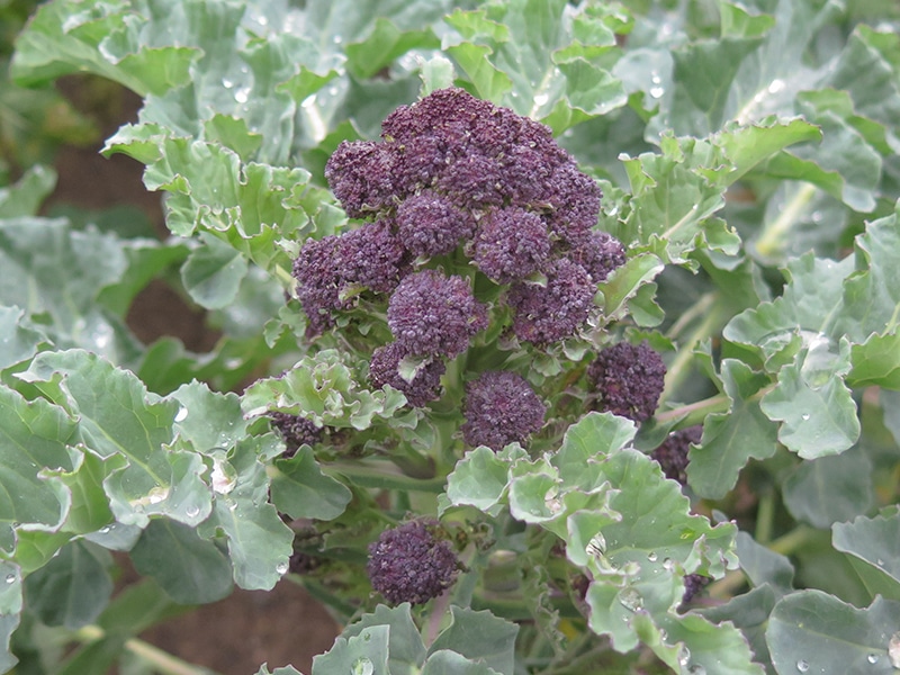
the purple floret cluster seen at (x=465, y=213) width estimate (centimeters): 11
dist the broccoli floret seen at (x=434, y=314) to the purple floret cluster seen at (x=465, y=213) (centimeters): 4
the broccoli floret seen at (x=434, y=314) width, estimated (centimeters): 3
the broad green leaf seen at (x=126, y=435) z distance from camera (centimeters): 50
